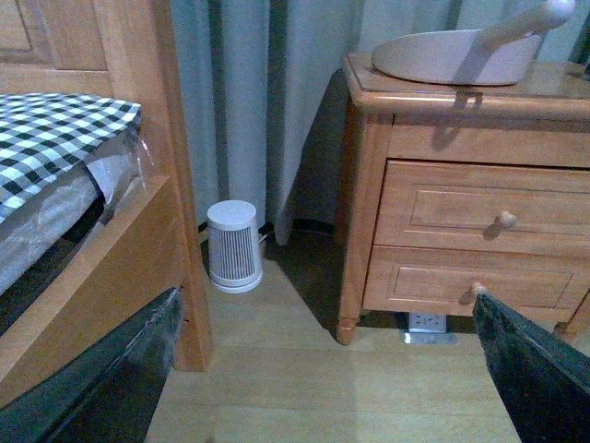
Set the gripper width for the small white ribbed canister at (232, 245): how wide is it?
=> 12.0 cm.
How much length does the small white ribbed canister at (232, 245) have?
=> 22.4 cm.
Compare the bed at (55, 138) with the small white ribbed canister at (232, 245): which one is closer to the camera?
=> The bed.
